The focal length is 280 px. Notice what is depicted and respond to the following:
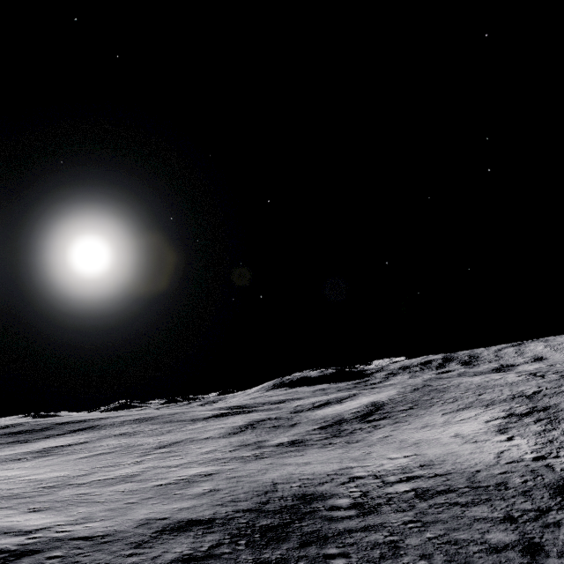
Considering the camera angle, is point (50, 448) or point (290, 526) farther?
point (50, 448)

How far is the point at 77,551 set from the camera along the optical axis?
10.2 meters

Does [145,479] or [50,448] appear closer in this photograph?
[145,479]

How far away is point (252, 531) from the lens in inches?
454

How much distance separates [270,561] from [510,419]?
29.5 m

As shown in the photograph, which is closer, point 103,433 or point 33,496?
point 33,496

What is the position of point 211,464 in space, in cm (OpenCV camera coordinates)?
(-562, 1449, 2234)

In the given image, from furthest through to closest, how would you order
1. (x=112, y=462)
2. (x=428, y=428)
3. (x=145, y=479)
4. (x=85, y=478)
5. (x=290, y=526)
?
(x=428, y=428)
(x=112, y=462)
(x=85, y=478)
(x=145, y=479)
(x=290, y=526)

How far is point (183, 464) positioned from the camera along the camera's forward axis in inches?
908

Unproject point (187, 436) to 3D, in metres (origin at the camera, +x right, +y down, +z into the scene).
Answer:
(-13.07, 21.34, 38.91)

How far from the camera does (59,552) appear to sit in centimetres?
1016

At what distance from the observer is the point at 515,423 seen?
25.8m

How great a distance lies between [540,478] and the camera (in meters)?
14.4

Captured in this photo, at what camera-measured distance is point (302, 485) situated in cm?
1645

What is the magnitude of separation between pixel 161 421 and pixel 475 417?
58.2 m

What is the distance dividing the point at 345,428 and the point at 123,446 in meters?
28.8

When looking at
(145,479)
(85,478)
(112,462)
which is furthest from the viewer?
(112,462)

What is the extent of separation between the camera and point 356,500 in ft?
45.5

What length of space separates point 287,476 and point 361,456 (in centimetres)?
672

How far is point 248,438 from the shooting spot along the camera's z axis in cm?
3316

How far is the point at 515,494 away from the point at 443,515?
4190 millimetres

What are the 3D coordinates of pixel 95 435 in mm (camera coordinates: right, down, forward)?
(-33956, 28015, 51375)

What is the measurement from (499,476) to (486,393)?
31.4 meters
